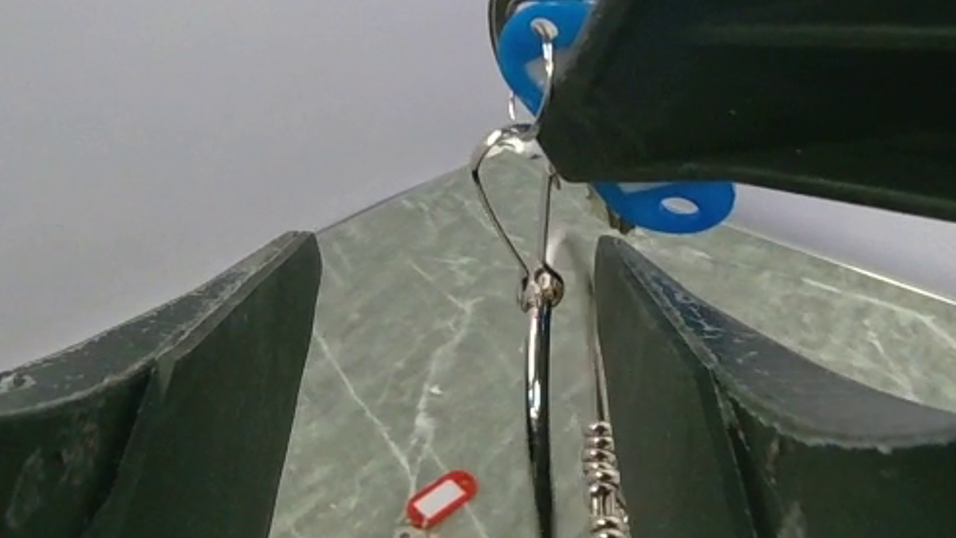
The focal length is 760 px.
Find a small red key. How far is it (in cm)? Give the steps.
Pixel: (438, 500)
Endpoints: (409, 520), (473, 477)
Size in pixels = √((473 − 409)² + (520 − 477)²) = 77 px
Actual size ≈ 4.8 cm
Depth = focal length × actual size ÷ size in pixels = 760 × 4.8 ÷ 77 = 47.4 cm
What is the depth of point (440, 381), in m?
0.563
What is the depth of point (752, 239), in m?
0.713
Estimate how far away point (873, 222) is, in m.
0.692
